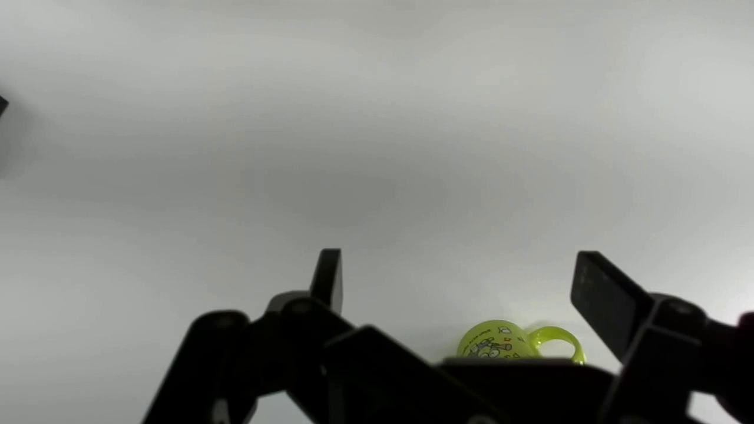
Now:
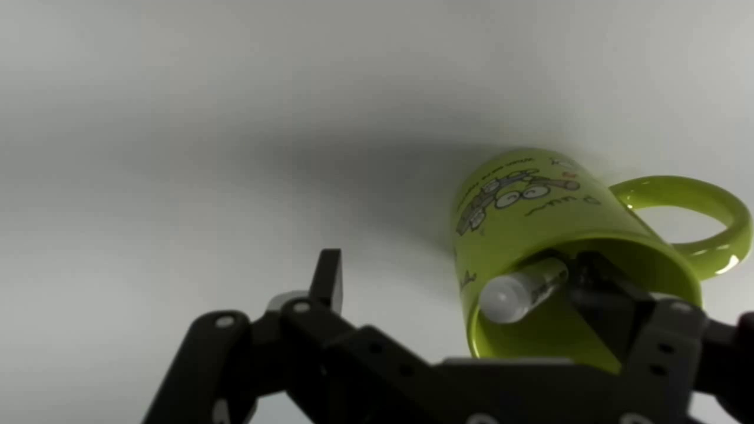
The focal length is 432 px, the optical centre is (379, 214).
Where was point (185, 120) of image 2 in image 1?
hidden
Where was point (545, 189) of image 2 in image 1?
[497, 351]
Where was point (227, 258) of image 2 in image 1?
hidden
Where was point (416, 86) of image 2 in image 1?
[429, 305]
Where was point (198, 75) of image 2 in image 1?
hidden
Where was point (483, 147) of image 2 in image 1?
[466, 325]
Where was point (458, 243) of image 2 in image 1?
hidden
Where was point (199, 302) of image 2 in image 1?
out of view
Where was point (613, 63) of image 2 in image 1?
[514, 280]
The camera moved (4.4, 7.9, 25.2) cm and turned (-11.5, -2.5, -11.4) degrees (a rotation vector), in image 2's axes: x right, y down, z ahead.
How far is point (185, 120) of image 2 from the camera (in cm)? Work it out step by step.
Match in image 1: hidden, so can't triangulate
Depth by eye ≈ 23.2 cm
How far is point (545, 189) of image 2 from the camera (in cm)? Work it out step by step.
Match in image 1: (497, 351)
Lens distortion: small
Corrected for the turn = (497, 351) rotated by (11.5, 2.5, 11.4) degrees = (491, 283)
Parallax in y = 283 - 189 = 94 px
Pixels from centre = 283 - 214 = 69 px
Depth = (focal length × move down - pixels from centre × move ahead) / parallax = (432 × 7.9 - 69 × 25.2) / 94 = (3412.8 - 1738.8) / 94 = 1674 / 94 = 17.8 cm
